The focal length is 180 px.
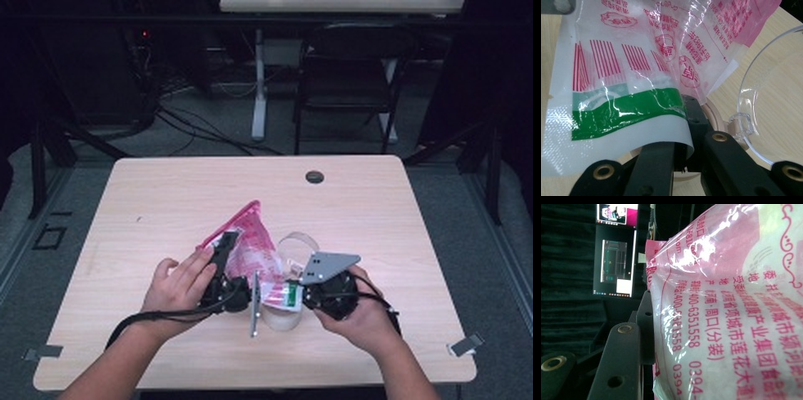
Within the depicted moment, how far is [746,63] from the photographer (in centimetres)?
33.4

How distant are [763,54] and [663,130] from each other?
0.10 m

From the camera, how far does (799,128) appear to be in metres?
0.27

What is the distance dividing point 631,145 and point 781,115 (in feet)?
0.92

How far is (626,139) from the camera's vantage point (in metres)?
0.07

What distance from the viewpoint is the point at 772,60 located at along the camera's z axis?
12.8cm

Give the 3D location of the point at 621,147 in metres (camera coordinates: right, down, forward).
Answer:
(-0.020, 0.020, 0.071)

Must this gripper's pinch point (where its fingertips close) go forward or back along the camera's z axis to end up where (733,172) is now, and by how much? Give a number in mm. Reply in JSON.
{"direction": "back", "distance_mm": 56}

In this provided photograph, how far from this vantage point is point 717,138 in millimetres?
76

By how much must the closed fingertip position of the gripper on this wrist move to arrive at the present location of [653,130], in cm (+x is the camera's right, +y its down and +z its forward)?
(-1.1, 0.7, -3.9)

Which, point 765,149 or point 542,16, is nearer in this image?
point 765,149

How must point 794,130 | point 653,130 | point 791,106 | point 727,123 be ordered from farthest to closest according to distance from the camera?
point 791,106 → point 794,130 → point 727,123 → point 653,130

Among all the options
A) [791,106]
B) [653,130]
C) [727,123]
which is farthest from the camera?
[791,106]

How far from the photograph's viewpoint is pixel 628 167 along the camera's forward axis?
6.6cm

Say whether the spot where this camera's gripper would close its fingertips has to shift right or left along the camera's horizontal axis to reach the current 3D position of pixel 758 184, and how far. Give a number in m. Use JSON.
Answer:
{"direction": "right", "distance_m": 0.021}

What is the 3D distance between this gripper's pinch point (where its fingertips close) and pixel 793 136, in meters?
0.23

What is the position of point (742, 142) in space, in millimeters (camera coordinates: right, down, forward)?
(55, 35, 142)

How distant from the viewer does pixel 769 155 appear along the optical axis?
0.24 meters

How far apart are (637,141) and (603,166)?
16mm

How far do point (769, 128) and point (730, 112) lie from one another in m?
0.06

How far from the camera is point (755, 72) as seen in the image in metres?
0.13

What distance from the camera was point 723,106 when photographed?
27.2 cm

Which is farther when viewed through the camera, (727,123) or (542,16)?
(542,16)

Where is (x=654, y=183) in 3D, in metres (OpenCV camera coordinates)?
(-0.005, 0.025, 0.052)

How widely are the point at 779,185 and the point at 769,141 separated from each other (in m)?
0.22

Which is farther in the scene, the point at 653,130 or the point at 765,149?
the point at 765,149
